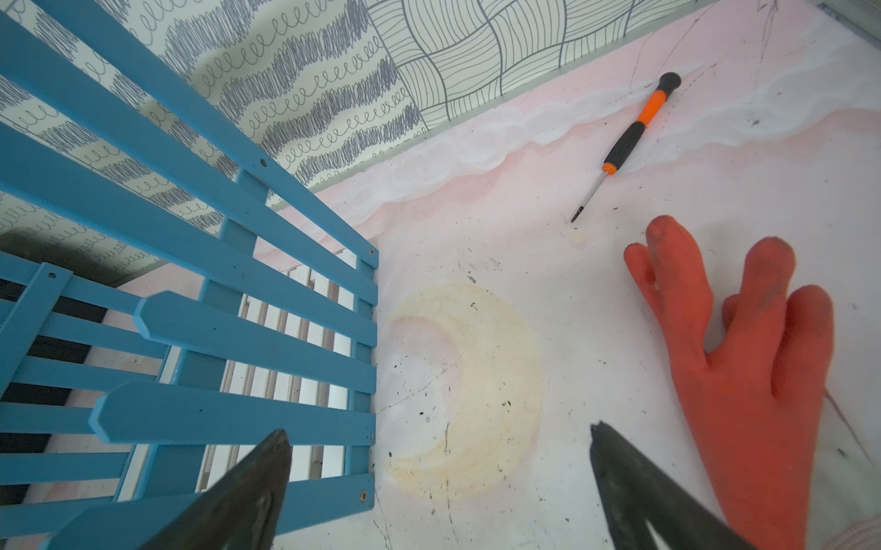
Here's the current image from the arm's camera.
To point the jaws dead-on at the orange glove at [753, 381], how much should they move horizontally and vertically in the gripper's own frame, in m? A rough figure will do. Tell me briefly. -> Move 0.15 metres right and 0.02 metres down.
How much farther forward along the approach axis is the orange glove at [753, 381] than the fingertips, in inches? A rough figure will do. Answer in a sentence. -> To be level with the orange glove at [753, 381], the gripper must still advance 2 inches.
